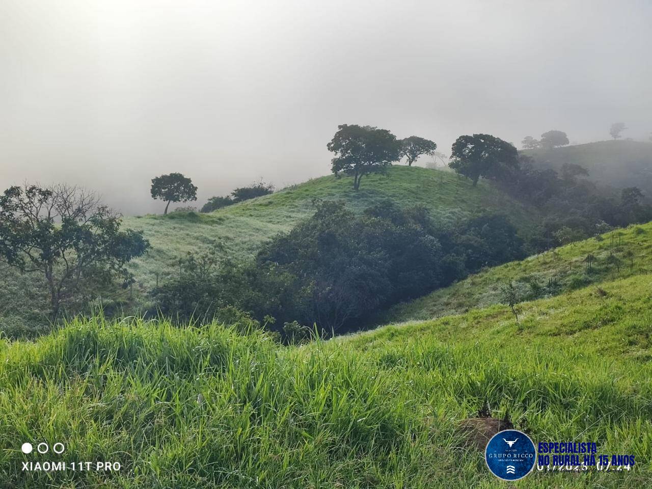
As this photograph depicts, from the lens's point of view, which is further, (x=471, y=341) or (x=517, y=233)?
(x=517, y=233)

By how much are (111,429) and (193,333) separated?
6.49ft

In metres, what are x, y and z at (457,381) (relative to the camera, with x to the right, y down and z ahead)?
(1.91, 1.99, 5.81)

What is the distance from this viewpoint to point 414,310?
1427 inches

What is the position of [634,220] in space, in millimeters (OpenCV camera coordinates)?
(46463, -3645, 60250)

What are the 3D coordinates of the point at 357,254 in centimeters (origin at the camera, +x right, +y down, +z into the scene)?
(313, 104, 3991)

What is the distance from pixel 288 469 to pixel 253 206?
225 feet

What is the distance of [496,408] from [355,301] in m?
31.5

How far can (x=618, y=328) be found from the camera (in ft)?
41.1

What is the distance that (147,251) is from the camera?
38.4m

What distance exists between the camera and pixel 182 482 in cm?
333

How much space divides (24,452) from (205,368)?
1933 millimetres

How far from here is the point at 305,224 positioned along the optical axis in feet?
153

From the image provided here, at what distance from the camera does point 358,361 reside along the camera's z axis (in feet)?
18.8

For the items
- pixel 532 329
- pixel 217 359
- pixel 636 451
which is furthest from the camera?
pixel 532 329

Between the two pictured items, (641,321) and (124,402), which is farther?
(641,321)

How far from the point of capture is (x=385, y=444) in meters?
4.20

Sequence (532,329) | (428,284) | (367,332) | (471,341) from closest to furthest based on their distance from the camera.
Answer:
(471,341) < (532,329) < (367,332) < (428,284)

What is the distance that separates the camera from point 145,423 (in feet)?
13.3

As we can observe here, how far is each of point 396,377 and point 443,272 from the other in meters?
42.0

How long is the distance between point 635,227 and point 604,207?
133 ft

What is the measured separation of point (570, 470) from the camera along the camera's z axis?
403 cm

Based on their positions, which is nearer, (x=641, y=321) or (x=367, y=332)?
(x=641, y=321)
